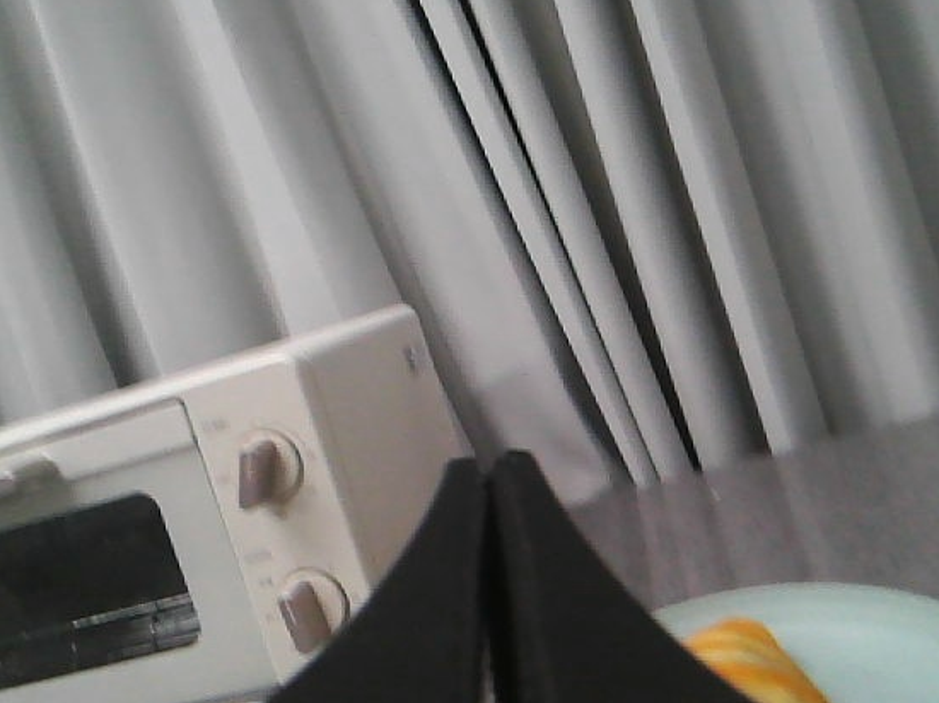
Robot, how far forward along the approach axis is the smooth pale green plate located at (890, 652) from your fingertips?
About 17.3 cm

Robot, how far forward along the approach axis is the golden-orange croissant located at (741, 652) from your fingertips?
About 14.8 cm

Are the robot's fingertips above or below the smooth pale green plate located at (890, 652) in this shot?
Above

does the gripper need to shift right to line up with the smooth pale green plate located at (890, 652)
Yep

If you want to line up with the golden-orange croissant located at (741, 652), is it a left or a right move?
Right

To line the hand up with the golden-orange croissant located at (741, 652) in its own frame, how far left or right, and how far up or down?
9.3 cm to the right, 16.7 cm down

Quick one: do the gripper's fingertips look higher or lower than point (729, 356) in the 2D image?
Lower

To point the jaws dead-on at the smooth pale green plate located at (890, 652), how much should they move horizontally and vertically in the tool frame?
16.5 cm to the right, 19.3 cm down

